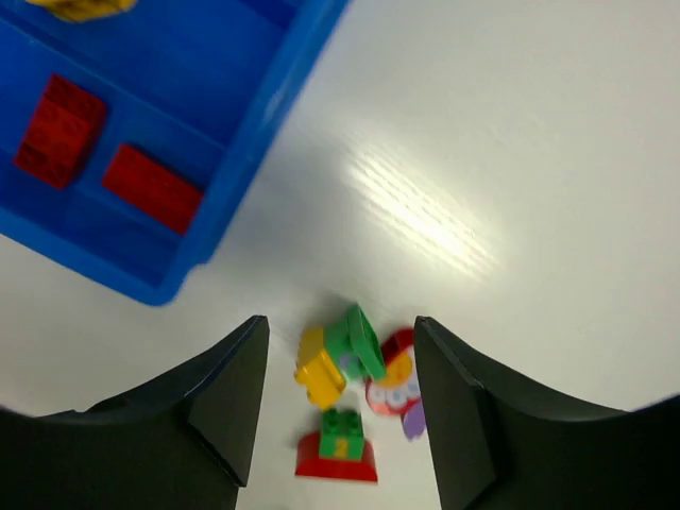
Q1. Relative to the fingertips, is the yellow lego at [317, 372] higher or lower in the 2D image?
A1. lower

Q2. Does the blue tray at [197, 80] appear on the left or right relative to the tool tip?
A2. left

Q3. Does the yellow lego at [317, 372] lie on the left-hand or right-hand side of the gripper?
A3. left

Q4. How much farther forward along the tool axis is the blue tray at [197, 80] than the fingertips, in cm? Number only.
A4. 18.5

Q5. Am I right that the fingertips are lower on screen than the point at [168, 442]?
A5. no

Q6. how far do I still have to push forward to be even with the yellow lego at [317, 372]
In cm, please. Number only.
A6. 3.8

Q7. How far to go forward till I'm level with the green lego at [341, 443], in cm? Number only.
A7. 1.7

